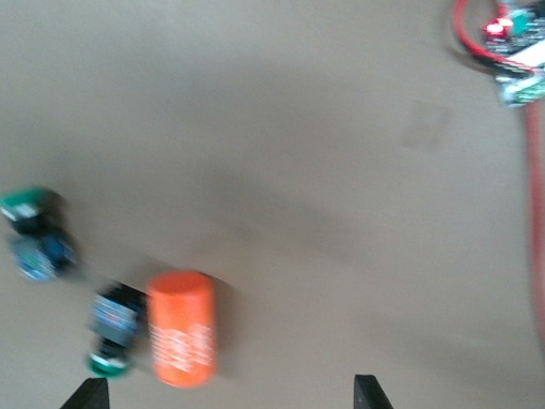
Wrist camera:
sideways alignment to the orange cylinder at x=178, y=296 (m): 0.050 left
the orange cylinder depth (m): 0.309
